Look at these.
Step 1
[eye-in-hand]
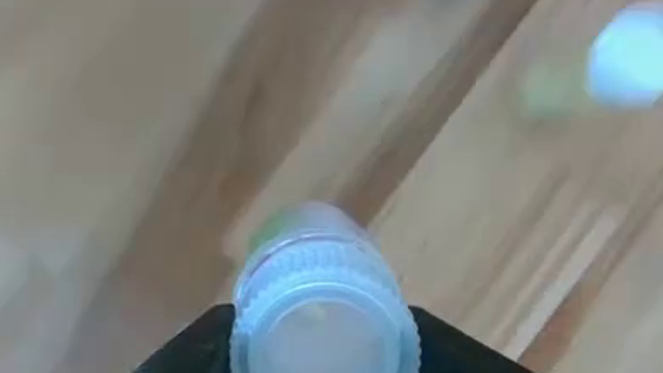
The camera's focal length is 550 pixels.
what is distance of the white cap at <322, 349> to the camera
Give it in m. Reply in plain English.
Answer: From where the picture was taken, the white cap at <322, 349> is about 0.090 metres away.
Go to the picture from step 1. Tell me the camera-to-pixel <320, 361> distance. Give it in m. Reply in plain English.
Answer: Along the camera's viewing axis, pixel <320, 361> is 0.090 metres out.
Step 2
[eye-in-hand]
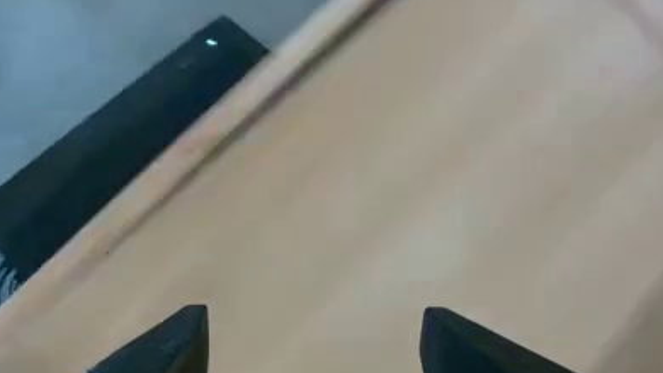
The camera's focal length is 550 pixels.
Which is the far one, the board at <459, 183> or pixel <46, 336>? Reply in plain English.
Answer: When the board at <459, 183> and pixel <46, 336> are compared by camera distance, the farther is the board at <459, 183>.
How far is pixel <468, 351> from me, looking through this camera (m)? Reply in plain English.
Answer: The distance between the lens and pixel <468, 351> is 0.087 metres.
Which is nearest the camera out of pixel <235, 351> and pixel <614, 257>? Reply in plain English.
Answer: When pixel <235, 351> and pixel <614, 257> are compared by distance to the camera, the closer is pixel <235, 351>.
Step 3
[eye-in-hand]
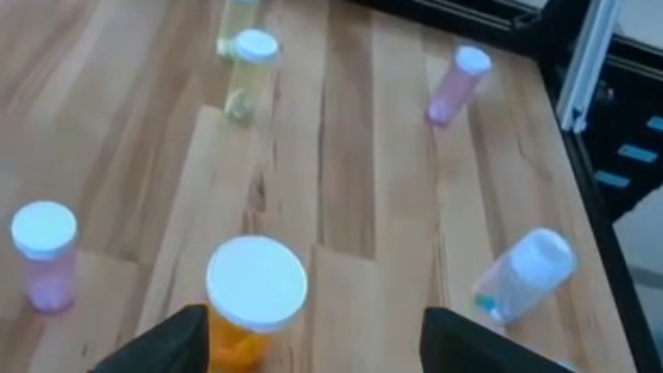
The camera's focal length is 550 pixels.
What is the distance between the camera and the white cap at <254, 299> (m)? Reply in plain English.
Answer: The white cap at <254, 299> appears at a camera distance of 0.231 metres.
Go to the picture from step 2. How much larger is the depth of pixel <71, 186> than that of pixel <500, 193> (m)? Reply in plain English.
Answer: Compared with pixel <500, 193>, pixel <71, 186> is farther from the lens by 0.410 metres.
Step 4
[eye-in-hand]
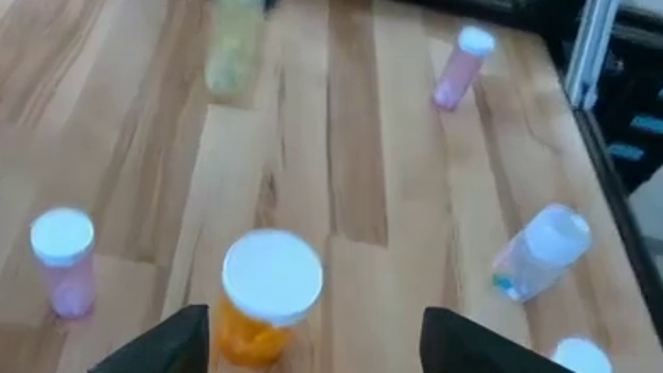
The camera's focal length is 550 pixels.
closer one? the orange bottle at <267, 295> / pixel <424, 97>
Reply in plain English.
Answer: Of the orange bottle at <267, 295> and pixel <424, 97>, the lower depth value goes to the orange bottle at <267, 295>.
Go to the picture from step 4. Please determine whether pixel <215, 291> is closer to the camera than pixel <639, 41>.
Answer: yep
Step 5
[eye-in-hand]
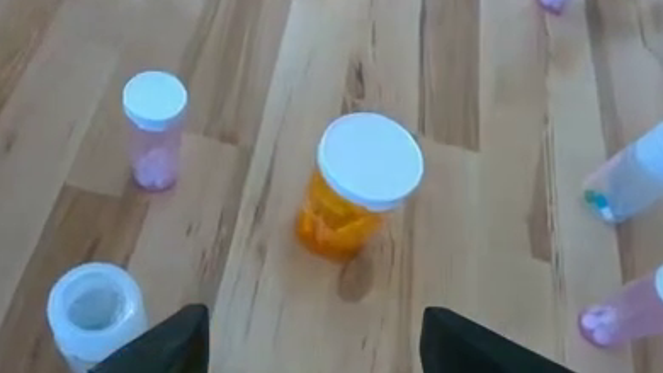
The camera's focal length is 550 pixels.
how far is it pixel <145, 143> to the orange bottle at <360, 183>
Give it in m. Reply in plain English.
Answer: From pixel <145, 143> to the orange bottle at <360, 183> it is 0.096 metres.
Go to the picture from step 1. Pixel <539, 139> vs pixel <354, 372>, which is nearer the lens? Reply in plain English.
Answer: Depth-wise, of pixel <539, 139> and pixel <354, 372>, the nearer is pixel <354, 372>.
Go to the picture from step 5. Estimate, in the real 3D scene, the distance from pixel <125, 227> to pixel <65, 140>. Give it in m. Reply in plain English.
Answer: As the crow flies, pixel <125, 227> to pixel <65, 140> is 0.059 metres.
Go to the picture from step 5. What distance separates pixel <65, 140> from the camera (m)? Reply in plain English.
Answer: Pixel <65, 140> lies at roughly 0.273 metres from the camera.
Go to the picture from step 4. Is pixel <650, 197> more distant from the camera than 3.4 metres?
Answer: nope
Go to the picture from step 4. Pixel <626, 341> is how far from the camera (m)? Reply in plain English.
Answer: The camera sees pixel <626, 341> at a depth of 0.358 metres.
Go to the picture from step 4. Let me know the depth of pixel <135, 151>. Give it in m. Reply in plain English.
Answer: The camera is separated from pixel <135, 151> by 0.349 metres.
